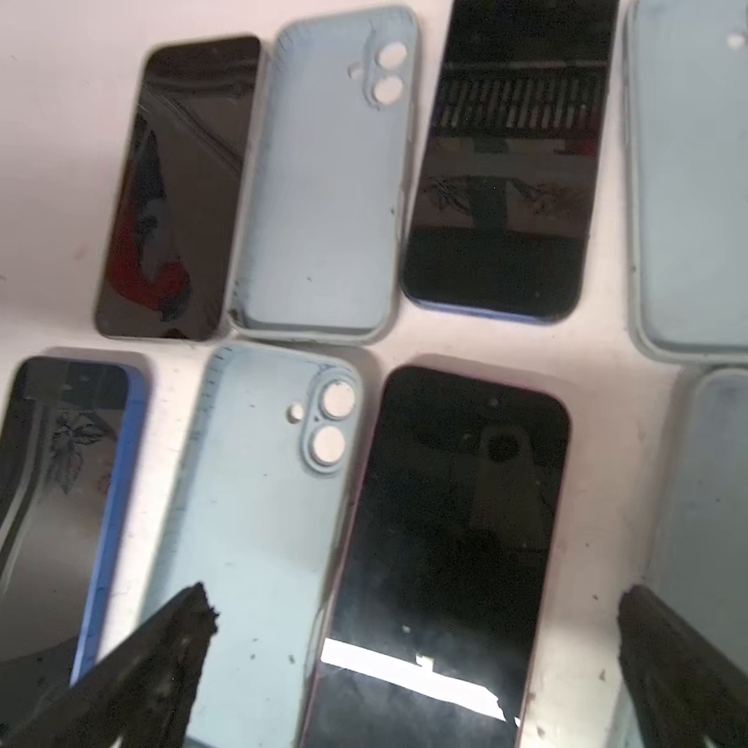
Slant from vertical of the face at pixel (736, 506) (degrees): 90
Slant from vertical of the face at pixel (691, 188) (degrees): 89
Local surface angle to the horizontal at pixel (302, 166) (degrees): 1
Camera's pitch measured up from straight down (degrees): 19
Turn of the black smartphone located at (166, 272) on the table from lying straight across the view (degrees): 84
